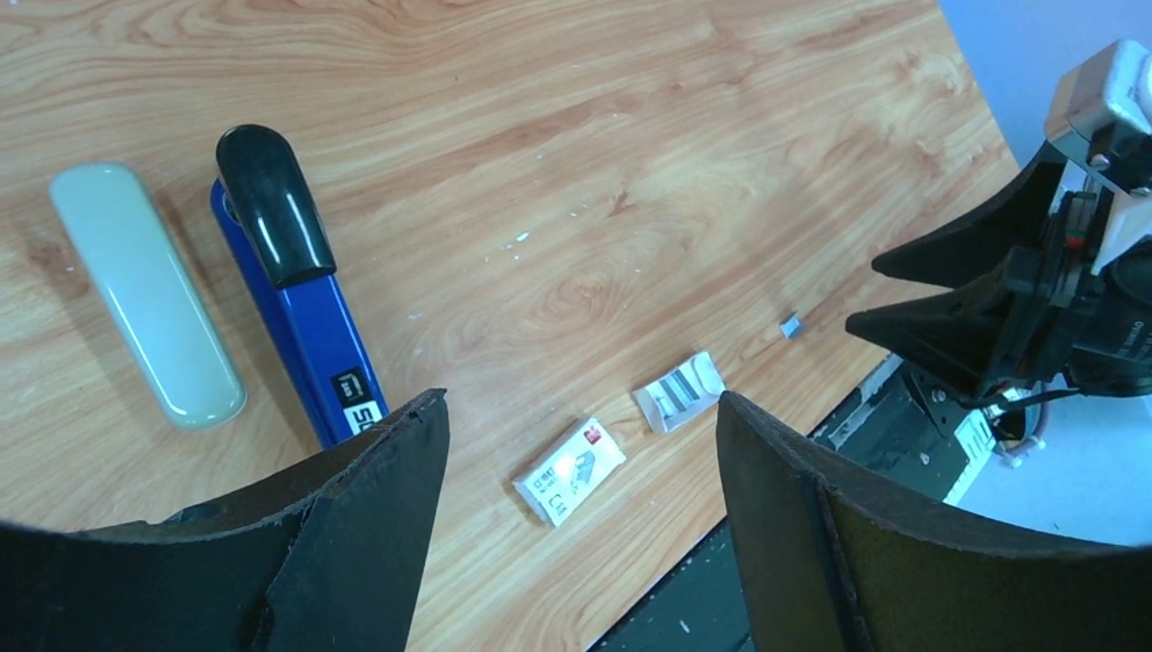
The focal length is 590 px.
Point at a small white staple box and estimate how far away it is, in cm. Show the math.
Location: (578, 462)
Endpoints: (531, 508), (610, 436)
Size in pixels = √((610 - 531)² + (508 - 436)²) = 107 px
Physical size ≈ 5.7 cm
Depth = focal length × physical size / size in pixels = 590 × 5.7 / 107 = 31.4 cm
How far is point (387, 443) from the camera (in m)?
0.104
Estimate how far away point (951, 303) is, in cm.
28.8
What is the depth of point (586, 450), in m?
0.312
